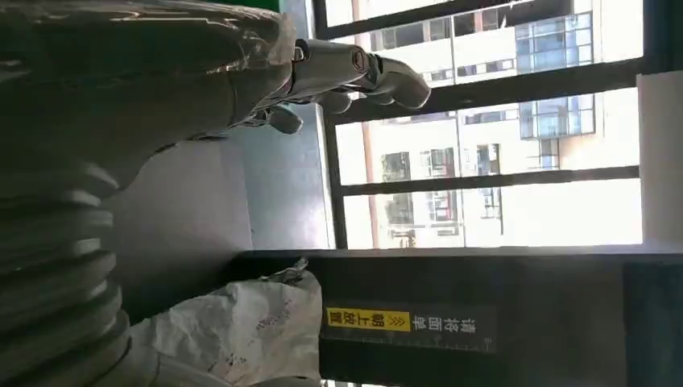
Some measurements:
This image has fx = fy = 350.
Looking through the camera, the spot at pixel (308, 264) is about 40.6cm away.
